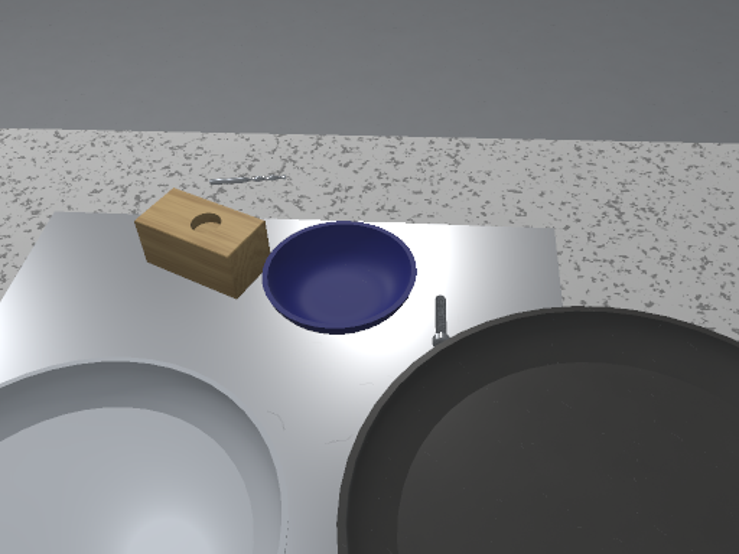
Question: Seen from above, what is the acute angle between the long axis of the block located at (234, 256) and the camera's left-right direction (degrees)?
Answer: ~30°

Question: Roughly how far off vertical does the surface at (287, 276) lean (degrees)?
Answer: ~44°

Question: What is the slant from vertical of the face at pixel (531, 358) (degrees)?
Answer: ~69°

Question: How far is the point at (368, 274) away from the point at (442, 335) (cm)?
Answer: ~6.6 cm

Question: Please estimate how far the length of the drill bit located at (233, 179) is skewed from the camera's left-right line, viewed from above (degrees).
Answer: ~4°

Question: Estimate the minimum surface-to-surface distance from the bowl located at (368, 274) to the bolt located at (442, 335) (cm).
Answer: ~1.6 cm

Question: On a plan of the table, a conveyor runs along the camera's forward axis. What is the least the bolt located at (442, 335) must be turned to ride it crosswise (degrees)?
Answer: ~87°

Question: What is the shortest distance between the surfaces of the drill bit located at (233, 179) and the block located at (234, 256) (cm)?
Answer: ~4.5 cm

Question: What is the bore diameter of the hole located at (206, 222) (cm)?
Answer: ~1.8 cm

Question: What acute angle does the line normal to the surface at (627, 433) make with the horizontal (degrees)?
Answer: ~90°

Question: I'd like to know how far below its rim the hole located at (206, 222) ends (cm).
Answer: ~0.7 cm

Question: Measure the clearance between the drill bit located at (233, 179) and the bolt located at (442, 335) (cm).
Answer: ~15.1 cm

